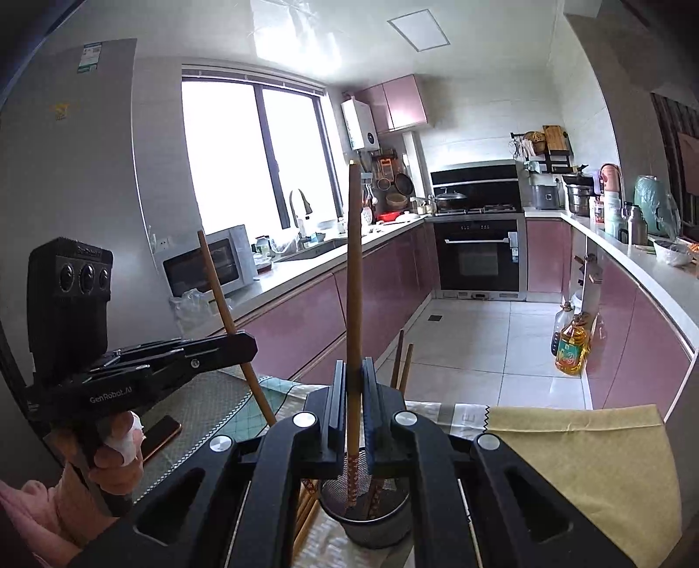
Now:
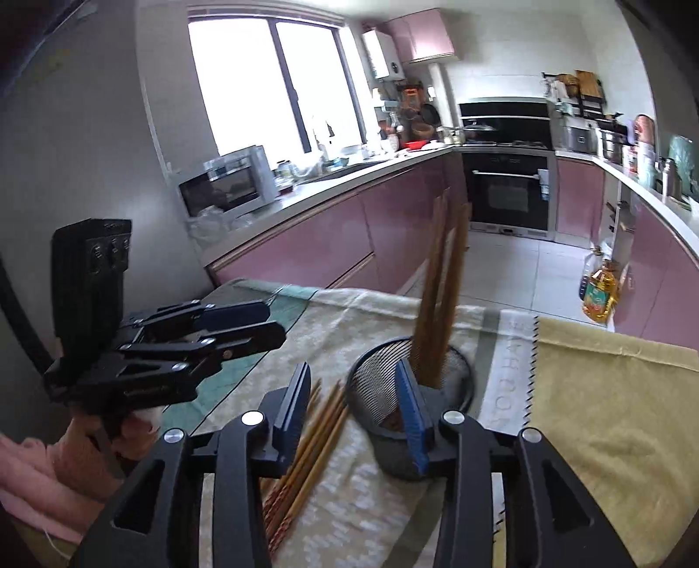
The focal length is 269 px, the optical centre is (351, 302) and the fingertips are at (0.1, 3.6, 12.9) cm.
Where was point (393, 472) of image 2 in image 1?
[360, 543]
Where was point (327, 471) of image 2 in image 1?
[307, 541]
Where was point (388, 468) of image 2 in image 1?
[356, 541]
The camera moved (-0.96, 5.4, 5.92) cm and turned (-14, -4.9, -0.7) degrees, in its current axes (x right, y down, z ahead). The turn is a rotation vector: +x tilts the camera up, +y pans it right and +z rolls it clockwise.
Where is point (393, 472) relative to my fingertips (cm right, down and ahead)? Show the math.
Match in image 1: (360, 543)
Lens distortion: too large to triangulate
Depth ~ 19.4 cm
Right of the camera ~ 3.6 cm
Down from the camera ~ 14.6 cm
From the fingertips = (right, down, depth) - fingertips = (3.6, 14.6, 19.4) - (0.1, 3.6, 12.9) = (3.5, 11.0, 6.5) cm
Between the fingers? no
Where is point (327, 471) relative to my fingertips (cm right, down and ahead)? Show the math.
Match in image 1: (307, 541)
Lens distortion: too large to triangulate
Depth ~ 21.6 cm
Right of the camera ~ -2.3 cm
Down from the camera ~ 15.9 cm
From the fingertips = (right, down, depth) - fingertips = (-2.3, 15.9, 21.6) - (0.1, 3.6, 12.9) = (-2.4, 12.3, 8.7) cm
Between the fingers? no
